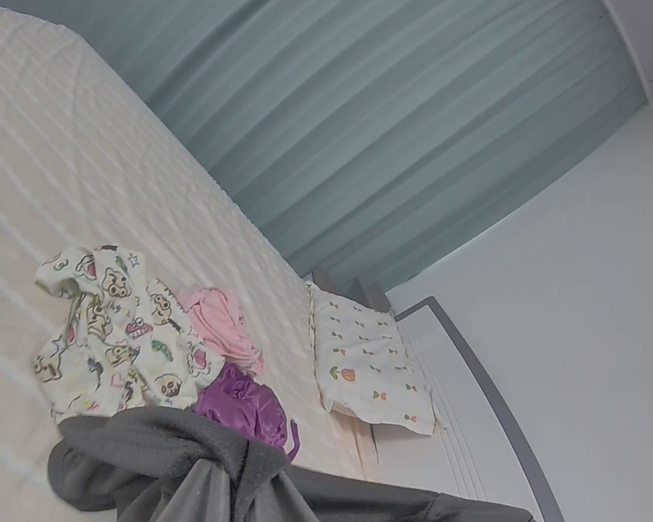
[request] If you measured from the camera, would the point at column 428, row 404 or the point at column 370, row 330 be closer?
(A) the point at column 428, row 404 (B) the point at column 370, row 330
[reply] (A)
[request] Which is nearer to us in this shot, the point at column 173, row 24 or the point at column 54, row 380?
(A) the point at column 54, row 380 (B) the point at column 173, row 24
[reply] (A)
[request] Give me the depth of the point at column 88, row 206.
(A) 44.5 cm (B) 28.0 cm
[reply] (A)
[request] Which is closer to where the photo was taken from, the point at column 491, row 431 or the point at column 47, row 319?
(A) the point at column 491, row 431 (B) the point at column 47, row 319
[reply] (B)
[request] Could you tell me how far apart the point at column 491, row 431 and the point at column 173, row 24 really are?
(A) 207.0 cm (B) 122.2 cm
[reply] (A)
